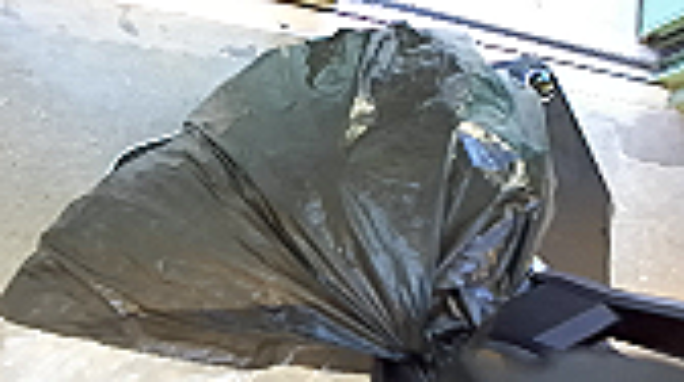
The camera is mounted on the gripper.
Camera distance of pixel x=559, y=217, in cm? It's roughly 54.9 cm from the lens.
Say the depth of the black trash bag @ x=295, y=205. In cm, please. I'd estimate 14.4 cm.
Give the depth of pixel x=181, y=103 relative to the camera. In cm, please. Around 71.8 cm.
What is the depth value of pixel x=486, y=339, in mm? About 126 mm.
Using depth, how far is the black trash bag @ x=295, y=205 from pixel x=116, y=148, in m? Close to 0.654 m.
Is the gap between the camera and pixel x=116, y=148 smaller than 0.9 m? yes
